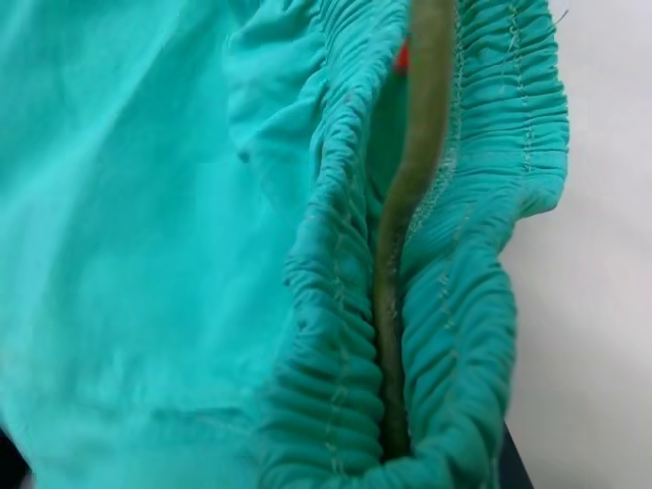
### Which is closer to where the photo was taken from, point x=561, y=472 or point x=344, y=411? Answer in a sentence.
Of point x=561, y=472 and point x=344, y=411, the shallower in depth is point x=344, y=411.

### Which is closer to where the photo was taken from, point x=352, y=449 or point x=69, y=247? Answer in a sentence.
Of point x=352, y=449 and point x=69, y=247, the shallower in depth is point x=352, y=449.

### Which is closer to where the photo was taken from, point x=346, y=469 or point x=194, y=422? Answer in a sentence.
Of point x=346, y=469 and point x=194, y=422, the shallower in depth is point x=346, y=469.

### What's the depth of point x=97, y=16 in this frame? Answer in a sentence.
The z-distance from the camera to point x=97, y=16 is 13.9 cm.

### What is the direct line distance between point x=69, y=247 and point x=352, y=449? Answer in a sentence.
Point x=69, y=247 and point x=352, y=449 are 9.2 cm apart.

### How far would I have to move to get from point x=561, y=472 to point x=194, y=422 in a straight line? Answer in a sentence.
Point x=194, y=422 lies at a distance from point x=561, y=472 of about 12.0 cm.

